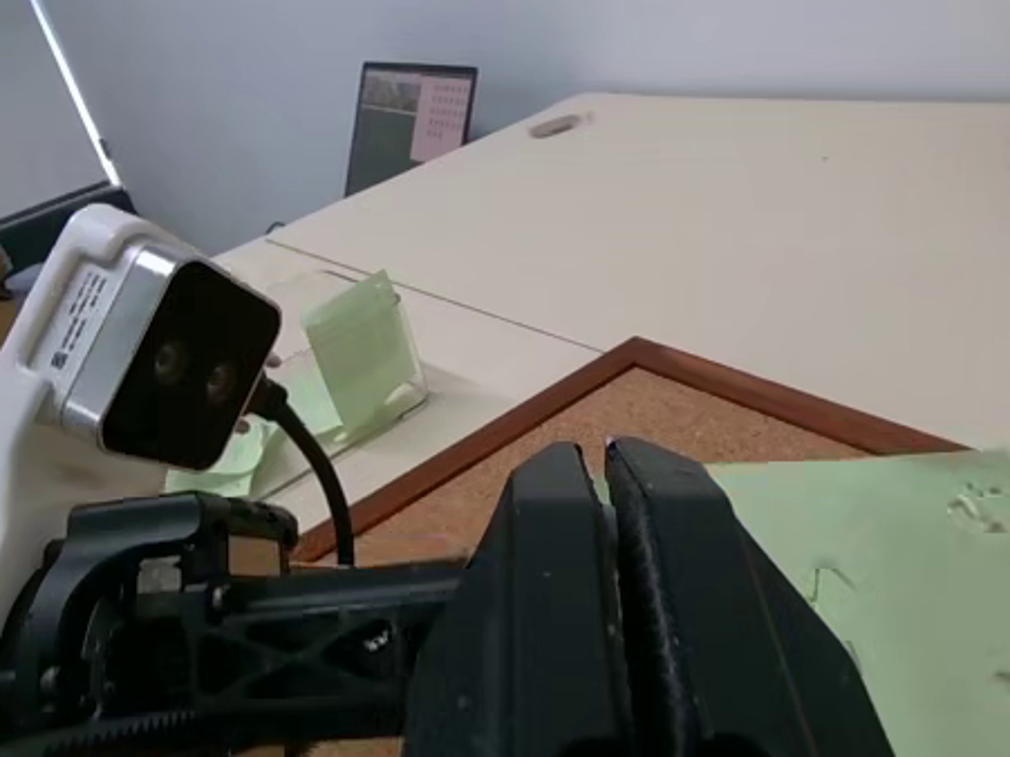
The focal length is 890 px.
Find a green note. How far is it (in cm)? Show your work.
Pixel: (354, 332)
Edges: (343, 293), (387, 408)
Size in pixels = √((387 - 343)² + (408 - 293)²) = 123 px
Real size ≈ 5.9 cm
Distance = focal length × real size / size in pixels = 890 × 5.9 / 123 = 42.7 cm
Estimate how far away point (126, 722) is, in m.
0.137
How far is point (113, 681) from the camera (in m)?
0.142
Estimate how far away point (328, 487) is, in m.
0.241
